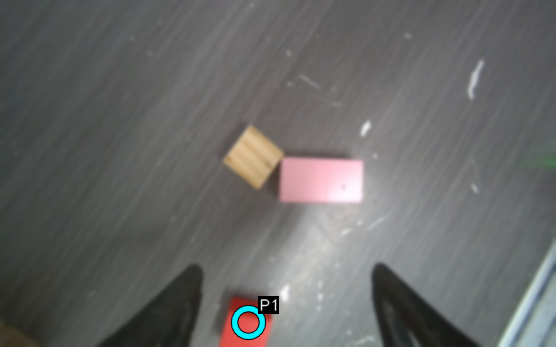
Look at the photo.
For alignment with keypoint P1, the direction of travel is left.
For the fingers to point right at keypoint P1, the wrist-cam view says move down.
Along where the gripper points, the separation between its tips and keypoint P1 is 11 mm.
